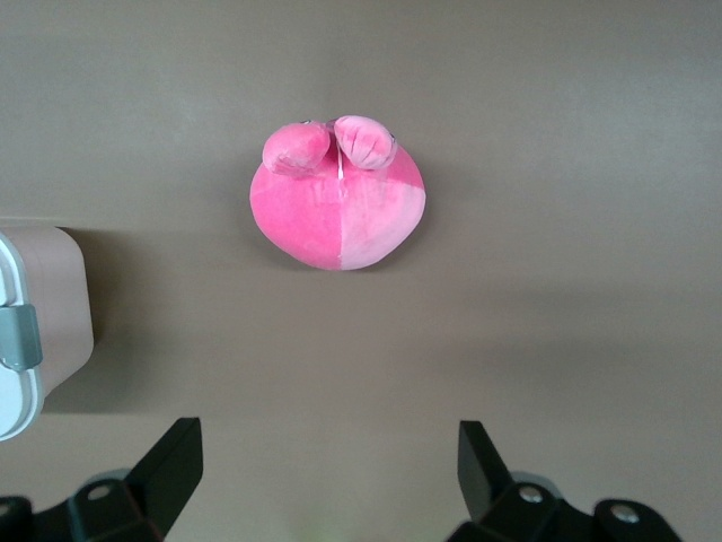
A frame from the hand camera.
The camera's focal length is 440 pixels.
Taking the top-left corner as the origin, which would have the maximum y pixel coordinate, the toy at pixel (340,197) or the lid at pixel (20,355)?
The lid.

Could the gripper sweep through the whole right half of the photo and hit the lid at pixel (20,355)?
No.

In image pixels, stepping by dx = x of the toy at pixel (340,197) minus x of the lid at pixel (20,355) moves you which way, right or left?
Right.

